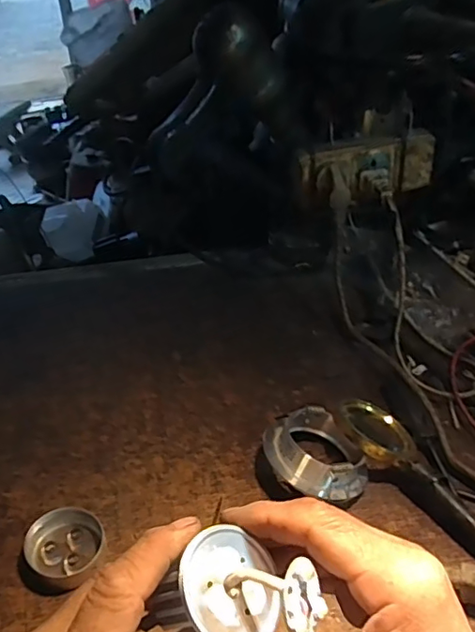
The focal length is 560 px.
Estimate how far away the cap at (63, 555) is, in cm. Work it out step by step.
Edges: (63, 507), (63, 593)
True size ≈ 5.9 cm
Size in pixels = 593 − 507 = 86 px
Distance = focal length × true size / size in pixels = 560 × 5.9 / 86 = 38.4 cm
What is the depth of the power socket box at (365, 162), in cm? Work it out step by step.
Edges: (296, 178), (434, 158)
True size ≈ 13.3 cm
Size in pixels = √((434 − 296)² + (178 − 158)²) = 139 px
Distance = focal length × true size / size in pixels = 560 × 13.3 / 139 = 53.6 cm
